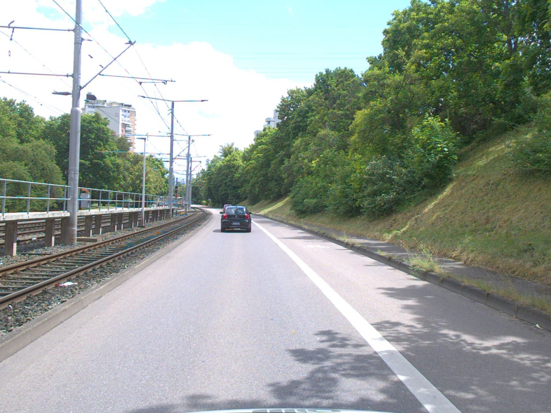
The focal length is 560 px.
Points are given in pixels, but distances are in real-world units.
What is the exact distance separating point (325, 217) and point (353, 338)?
33.2 meters

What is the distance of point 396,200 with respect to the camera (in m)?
25.3

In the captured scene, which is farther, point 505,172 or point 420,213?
point 420,213

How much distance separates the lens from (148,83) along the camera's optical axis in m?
20.4

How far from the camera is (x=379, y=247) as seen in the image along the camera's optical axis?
1820cm

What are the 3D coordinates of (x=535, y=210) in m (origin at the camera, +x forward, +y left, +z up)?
(14.33, -6.65, -0.08)

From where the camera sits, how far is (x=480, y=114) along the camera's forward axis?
36667mm

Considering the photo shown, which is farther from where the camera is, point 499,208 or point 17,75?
point 17,75

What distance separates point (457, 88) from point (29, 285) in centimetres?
2749

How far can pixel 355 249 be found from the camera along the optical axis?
19617mm

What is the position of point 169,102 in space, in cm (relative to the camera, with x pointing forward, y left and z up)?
(5244, 999, 942)

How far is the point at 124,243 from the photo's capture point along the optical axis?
71.2 ft

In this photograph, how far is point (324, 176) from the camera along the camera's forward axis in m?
40.6

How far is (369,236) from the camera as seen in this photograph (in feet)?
79.2

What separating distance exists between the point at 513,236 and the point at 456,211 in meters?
6.09

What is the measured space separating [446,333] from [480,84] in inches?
1255

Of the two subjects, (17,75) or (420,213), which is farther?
(420,213)

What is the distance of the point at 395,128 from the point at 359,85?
285cm

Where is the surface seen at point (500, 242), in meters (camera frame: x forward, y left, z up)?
(13.31, -5.35, -0.82)

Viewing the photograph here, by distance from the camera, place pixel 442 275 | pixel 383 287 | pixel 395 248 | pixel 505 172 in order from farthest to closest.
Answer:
pixel 505 172, pixel 395 248, pixel 442 275, pixel 383 287

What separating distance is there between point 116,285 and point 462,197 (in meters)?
14.3

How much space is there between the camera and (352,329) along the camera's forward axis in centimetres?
698

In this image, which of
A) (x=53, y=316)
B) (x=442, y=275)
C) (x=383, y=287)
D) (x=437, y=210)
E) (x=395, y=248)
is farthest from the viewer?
(x=437, y=210)
